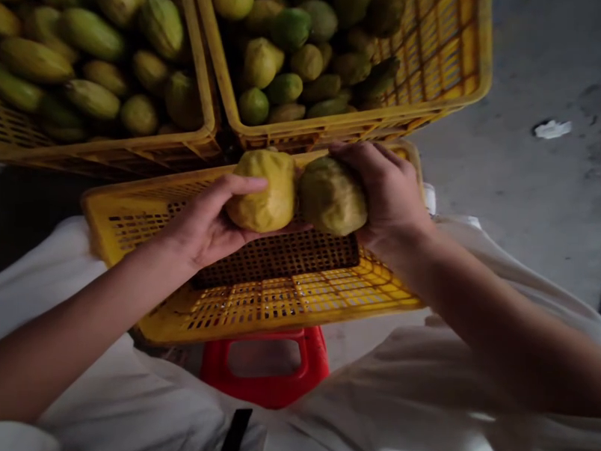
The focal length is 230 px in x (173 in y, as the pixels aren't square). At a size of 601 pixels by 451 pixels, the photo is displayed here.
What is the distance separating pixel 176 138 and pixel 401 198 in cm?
31.3

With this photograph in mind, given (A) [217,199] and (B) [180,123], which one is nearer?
(A) [217,199]

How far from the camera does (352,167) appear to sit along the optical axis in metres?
0.177

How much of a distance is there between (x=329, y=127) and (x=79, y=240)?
43.9 cm

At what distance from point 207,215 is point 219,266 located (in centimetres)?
46.7

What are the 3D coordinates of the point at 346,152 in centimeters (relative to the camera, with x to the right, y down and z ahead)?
(3.1, -6.8, 17.7)

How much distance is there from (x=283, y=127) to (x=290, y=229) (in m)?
0.207

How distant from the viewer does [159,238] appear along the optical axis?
0.167 m

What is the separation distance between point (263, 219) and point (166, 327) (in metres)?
0.387

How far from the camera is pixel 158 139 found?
313mm

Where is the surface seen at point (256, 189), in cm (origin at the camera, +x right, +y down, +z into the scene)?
(-3.2, -3.4, 16.5)

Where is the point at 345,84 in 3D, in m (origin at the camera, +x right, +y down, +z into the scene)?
(0.081, -0.354, 0.492)

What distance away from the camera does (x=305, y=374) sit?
1.437 ft

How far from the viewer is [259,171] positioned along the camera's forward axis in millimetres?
177

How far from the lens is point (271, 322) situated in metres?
0.375

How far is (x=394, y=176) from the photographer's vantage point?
0.555ft

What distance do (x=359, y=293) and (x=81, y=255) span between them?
0.482 m

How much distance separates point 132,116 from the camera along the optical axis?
0.355 meters

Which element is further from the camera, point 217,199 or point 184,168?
point 184,168

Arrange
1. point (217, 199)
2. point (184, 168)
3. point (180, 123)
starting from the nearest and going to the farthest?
point (217, 199)
point (180, 123)
point (184, 168)

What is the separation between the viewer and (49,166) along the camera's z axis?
35.4 centimetres

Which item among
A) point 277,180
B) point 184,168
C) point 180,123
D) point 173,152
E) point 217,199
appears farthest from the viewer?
point 184,168
